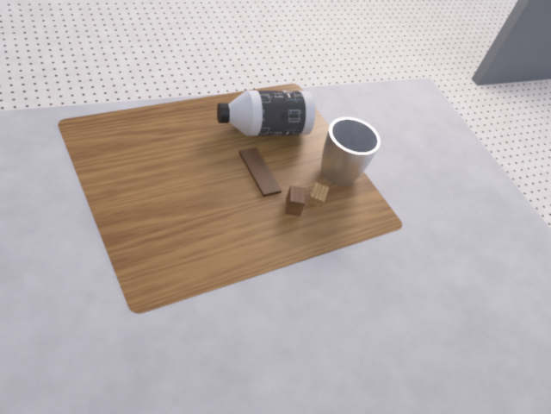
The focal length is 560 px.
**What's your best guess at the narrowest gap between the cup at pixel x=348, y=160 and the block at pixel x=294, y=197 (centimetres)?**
5.8

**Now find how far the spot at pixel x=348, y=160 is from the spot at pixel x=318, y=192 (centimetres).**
6.2

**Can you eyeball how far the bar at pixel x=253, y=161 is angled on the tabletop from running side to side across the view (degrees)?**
64

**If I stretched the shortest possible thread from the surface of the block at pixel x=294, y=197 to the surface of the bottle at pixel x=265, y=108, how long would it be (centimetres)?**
10.8

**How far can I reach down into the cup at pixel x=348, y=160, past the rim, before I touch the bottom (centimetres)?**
7.3

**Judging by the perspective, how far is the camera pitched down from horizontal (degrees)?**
48

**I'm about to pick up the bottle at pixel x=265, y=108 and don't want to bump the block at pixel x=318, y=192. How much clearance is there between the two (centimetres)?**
9.2

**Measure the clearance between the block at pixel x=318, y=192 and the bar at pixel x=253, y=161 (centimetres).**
4.1

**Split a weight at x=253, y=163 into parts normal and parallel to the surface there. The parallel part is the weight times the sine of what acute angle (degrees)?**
1

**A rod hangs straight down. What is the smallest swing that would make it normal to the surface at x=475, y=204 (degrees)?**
0

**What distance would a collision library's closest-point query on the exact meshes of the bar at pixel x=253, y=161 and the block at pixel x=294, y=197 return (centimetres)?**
1.1

